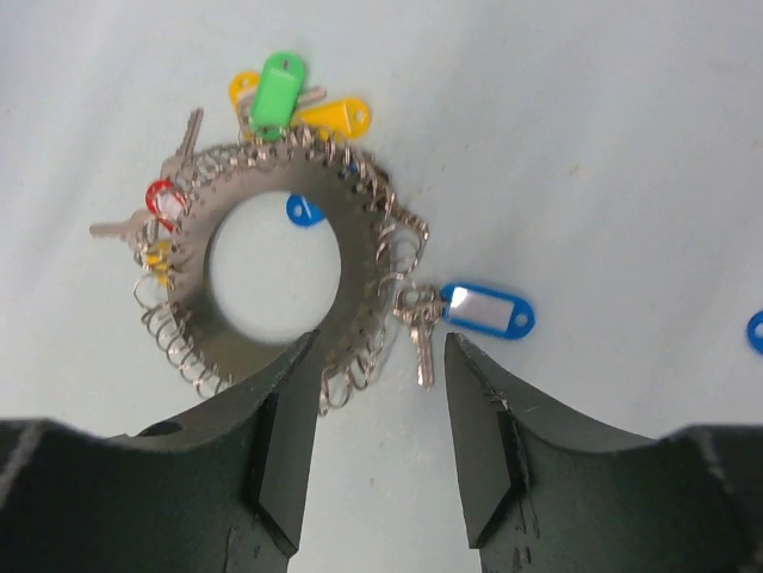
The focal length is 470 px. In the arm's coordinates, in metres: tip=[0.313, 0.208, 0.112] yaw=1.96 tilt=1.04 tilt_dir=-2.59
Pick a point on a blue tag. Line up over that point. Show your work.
Blue tag: at (481, 309)
Where the gripper would land: (435, 345)
Gap right in the image ≈ 0.023 m
Gap up in the image ≈ 0.017 m
Image right, in the arm's axes = (cos(yaw), sin(yaw)) = (cos(1.96), sin(1.96)) = (-0.379, 0.925)
Image up, in the arm's axes = (-sin(yaw), cos(yaw)) = (-0.925, -0.379)
Move = gap right · image right + gap up · image up = 0.023 · (-0.379, 0.925) + 0.017 · (-0.925, -0.379) = (-0.024, 0.015) m
New position = tip + move = (0.313, 0.208) + (-0.024, 0.015) = (0.289, 0.223) m
Length of the move = √((-0.024)² + 0.015²) = 0.028 m
Lined up before moving (within 0.02 m)? 0.028 ≥ 0.02, so no
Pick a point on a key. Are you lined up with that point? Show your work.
Key: at (173, 166)
Where the gripper would land: (435, 345)
Gap right in the image ≈ -0.164 m
Gap up in the image ≈ 0.112 m
Image right, in the arm's axes = (cos(yaw), sin(yaw)) = (cos(1.96), sin(1.96)) = (-0.379, 0.925)
Image up, in the arm's axes = (-sin(yaw), cos(yaw)) = (-0.925, -0.379)
Move = gap right · image right + gap up · image up = -0.164 · (-0.379, 0.925) + 0.112 · (-0.925, -0.379) = (-0.041, -0.194) m
New position = tip + move = (0.313, 0.208) + (-0.041, -0.194) = (0.272, 0.014) m
Length of the move = √((-0.041)² + (-0.194)²) = 0.198 m
Lined up (within 0.02 m)? 0.198 ≥ 0.02, so no
